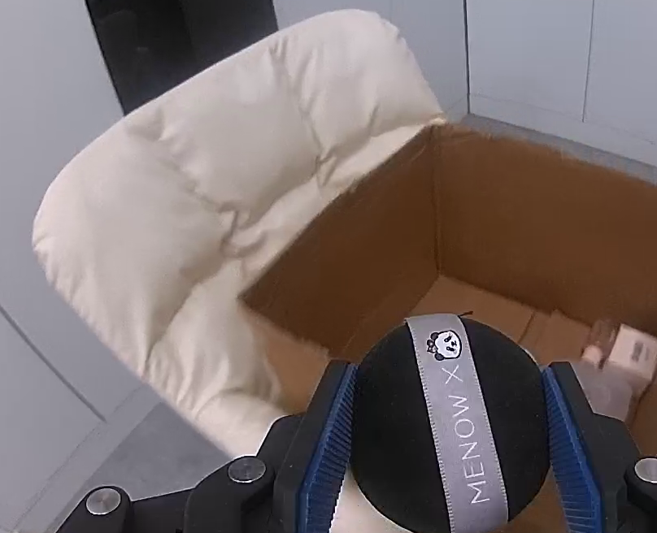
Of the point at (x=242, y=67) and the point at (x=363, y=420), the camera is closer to the point at (x=363, y=420).
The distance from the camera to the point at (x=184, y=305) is 18.3 in.
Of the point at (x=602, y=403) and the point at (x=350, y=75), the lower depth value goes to the point at (x=602, y=403).
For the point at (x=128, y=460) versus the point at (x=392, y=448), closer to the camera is the point at (x=392, y=448).
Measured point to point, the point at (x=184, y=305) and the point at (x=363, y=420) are 15.0 in apart.
